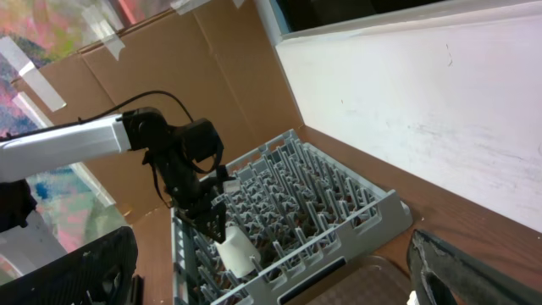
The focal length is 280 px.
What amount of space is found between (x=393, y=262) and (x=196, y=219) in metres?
0.371

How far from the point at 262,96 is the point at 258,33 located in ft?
0.750

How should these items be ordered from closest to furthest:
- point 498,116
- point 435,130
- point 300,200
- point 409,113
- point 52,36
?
point 498,116
point 435,130
point 409,113
point 300,200
point 52,36

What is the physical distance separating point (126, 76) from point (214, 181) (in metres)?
0.601

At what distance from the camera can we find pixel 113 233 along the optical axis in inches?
3.51

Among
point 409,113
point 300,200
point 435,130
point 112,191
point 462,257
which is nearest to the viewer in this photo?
point 462,257

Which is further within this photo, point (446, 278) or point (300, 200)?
point (300, 200)

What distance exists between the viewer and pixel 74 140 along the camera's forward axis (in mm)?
398

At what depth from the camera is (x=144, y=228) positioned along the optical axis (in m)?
0.995

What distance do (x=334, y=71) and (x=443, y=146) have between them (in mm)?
354

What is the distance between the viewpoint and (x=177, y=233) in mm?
720

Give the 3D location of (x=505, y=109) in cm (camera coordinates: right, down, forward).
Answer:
(35.1, -6.2, 40.3)

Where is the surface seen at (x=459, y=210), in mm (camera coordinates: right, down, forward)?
(383, 119, 546)

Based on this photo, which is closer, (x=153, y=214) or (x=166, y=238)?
(x=166, y=238)

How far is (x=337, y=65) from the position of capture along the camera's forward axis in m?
0.748

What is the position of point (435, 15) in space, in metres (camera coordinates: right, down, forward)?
(0.274, -0.222, 0.446)

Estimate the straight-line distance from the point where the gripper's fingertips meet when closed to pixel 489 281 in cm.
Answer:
6.0

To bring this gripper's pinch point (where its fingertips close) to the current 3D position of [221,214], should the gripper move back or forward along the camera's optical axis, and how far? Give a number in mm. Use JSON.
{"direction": "forward", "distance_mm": 404}

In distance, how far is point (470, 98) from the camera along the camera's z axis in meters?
0.445

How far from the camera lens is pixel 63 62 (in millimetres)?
846

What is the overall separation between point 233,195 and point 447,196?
0.594 m

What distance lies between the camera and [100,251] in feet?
0.263

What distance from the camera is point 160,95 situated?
95.8 centimetres

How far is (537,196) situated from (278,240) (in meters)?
0.479

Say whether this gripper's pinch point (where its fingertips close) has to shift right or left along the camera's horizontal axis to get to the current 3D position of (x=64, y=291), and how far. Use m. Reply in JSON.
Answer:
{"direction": "left", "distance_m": 0.050}

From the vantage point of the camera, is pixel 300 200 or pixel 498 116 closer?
pixel 498 116

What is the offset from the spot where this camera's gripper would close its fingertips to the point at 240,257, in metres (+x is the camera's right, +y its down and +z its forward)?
(-0.056, 0.177, 0.452)
